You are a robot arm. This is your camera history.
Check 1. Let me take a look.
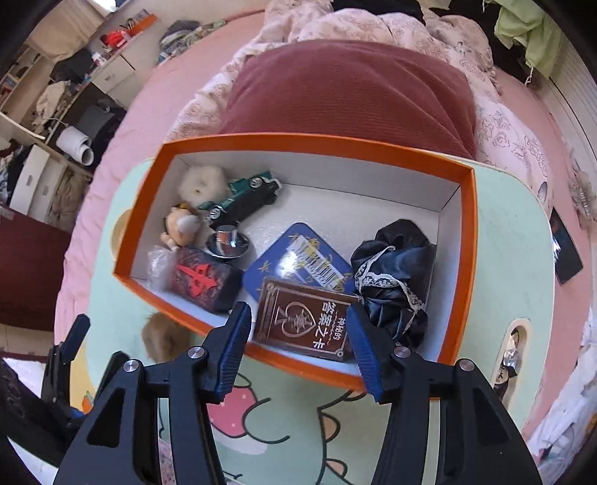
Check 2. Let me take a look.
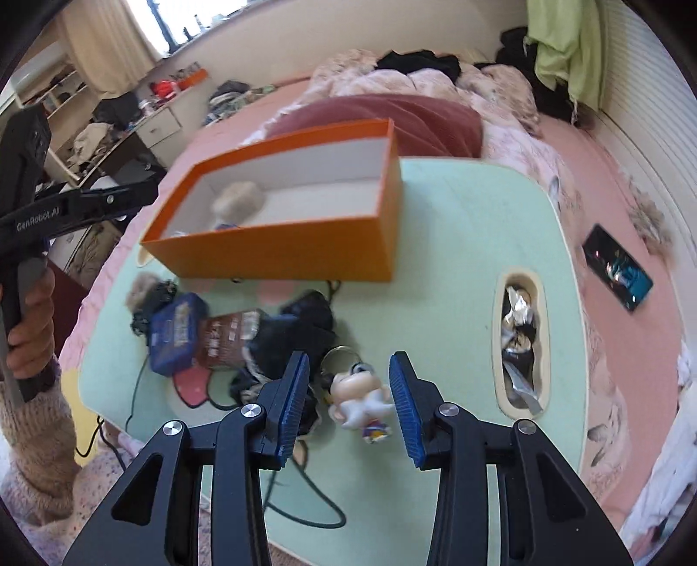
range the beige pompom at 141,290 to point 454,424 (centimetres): 31.6
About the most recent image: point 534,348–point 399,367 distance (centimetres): 10.9
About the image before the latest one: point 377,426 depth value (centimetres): 13.7
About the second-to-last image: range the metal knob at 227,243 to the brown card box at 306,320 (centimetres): 8.7
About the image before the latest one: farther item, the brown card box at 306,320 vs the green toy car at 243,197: green toy car
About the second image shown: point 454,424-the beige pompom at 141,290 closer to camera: point 454,424
